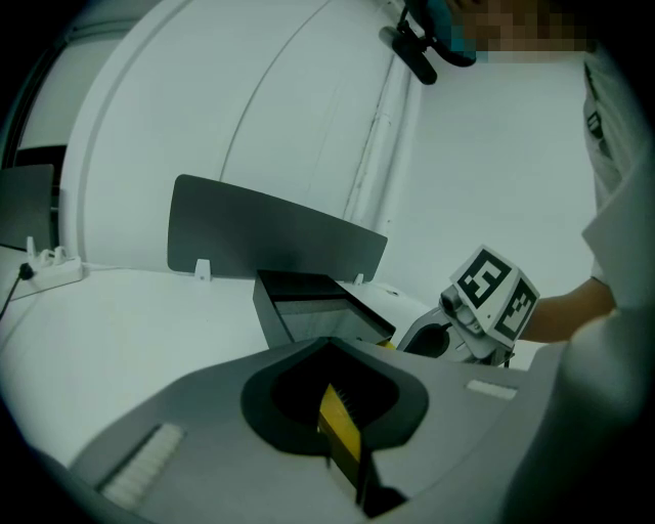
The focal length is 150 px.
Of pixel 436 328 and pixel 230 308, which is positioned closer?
pixel 436 328

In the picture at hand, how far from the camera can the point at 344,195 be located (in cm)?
65.8

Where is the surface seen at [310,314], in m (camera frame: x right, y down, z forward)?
(-0.031, 0.095, 0.265)

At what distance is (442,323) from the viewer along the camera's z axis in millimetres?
166

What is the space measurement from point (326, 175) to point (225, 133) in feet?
1.282

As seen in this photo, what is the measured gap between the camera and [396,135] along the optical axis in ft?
2.323

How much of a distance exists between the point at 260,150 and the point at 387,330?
0.612m

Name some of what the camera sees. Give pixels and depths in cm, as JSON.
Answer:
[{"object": "grey screen", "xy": [277, 236], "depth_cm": 42.6}, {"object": "cabinet", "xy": [308, 308], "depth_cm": 28.2}]

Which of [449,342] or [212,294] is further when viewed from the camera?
[212,294]

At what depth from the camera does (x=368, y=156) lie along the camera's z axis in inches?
22.90

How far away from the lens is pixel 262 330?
264 mm

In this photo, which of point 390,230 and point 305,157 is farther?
point 390,230

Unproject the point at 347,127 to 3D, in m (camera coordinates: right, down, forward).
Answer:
(0.083, -0.579, 0.542)

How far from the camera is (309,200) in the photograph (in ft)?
1.889

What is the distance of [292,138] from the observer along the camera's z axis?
0.452 m

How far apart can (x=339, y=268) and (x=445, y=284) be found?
22.48 inches

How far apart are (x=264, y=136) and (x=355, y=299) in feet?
1.865

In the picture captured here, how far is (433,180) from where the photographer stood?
73.3cm
